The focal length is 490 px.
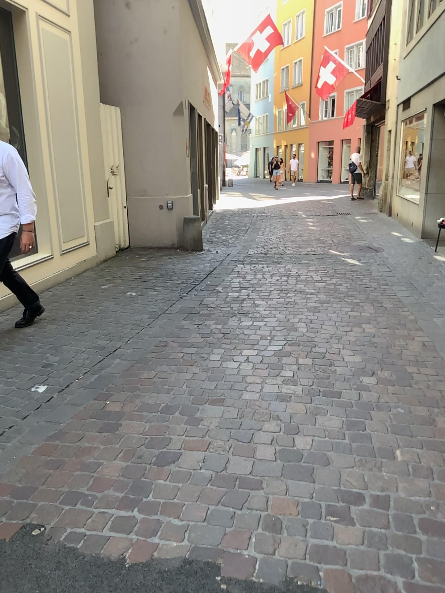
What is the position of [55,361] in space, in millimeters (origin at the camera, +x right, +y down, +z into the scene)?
(-1192, 474, 3514)

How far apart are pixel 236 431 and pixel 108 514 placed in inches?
31.6

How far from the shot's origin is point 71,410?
2797 mm

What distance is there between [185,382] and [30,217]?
1720 millimetres

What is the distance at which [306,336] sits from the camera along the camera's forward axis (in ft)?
12.8

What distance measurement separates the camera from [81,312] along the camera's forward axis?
15.0 feet

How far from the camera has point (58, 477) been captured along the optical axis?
2176 mm

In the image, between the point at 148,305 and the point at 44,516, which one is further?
the point at 148,305

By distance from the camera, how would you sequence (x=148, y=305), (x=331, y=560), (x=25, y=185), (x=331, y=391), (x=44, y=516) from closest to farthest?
(x=331, y=560)
(x=44, y=516)
(x=331, y=391)
(x=25, y=185)
(x=148, y=305)

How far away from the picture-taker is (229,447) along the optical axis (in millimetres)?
2379

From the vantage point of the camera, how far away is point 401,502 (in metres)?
1.98

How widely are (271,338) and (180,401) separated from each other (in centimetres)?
122

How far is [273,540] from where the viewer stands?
70.0 inches

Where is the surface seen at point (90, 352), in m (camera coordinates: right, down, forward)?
(-0.99, 0.43, 3.68)

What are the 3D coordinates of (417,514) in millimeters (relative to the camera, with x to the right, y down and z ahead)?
(749, 849, 1913)

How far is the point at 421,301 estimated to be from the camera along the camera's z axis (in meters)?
4.90

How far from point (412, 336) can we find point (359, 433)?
1669mm

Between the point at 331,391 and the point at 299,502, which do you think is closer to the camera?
the point at 299,502

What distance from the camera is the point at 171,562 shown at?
66.3 inches

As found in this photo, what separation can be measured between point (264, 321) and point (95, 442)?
215cm

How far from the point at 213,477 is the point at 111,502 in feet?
1.44

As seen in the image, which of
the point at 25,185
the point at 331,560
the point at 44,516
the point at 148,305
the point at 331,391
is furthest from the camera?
the point at 148,305
